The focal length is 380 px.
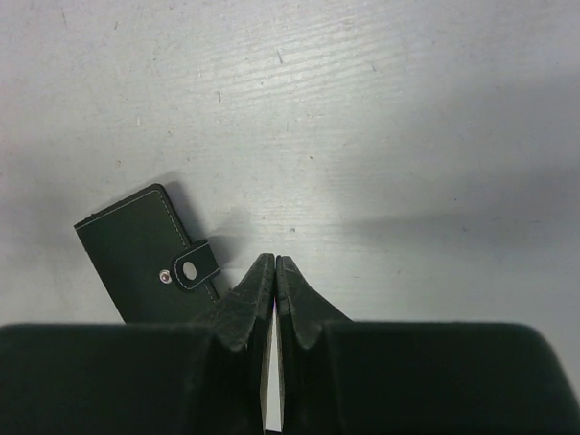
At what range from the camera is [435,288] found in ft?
0.641

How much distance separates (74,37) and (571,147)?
0.259 m

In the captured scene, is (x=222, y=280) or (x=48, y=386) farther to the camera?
(x=222, y=280)

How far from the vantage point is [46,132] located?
239 millimetres

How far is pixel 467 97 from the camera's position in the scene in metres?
0.165

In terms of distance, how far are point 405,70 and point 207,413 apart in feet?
0.544

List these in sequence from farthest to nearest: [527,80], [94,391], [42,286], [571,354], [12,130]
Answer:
[42,286] > [12,130] > [571,354] > [527,80] > [94,391]

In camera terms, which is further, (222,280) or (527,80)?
(222,280)

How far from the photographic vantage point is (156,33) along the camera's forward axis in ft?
0.646

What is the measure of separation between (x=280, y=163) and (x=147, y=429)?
0.177 meters

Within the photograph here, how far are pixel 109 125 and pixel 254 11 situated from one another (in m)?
0.110

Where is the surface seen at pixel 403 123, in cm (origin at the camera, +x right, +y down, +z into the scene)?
(5.3, -4.4, 17.6)

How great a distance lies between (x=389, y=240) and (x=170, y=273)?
120 millimetres

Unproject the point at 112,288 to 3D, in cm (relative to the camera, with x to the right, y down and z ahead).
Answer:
(-11.5, 4.6, 24.1)

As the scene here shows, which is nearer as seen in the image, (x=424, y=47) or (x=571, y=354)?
(x=424, y=47)

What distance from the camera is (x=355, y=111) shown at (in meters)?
0.180

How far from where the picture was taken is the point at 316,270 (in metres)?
0.212

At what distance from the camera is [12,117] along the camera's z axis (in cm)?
24.3

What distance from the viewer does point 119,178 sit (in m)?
0.233

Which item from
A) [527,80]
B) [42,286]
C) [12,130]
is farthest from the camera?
[42,286]

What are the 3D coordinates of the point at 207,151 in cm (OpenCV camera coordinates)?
(-4.6, -3.7, 20.9)

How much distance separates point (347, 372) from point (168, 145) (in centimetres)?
20.4

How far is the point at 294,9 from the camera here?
0.571ft
